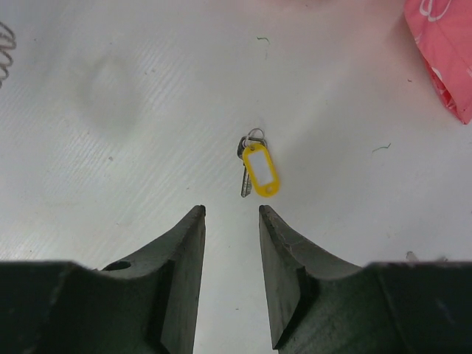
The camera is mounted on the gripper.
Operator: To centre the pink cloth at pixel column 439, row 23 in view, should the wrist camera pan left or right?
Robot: Right
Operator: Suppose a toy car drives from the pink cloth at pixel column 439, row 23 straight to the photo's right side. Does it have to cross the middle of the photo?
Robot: No
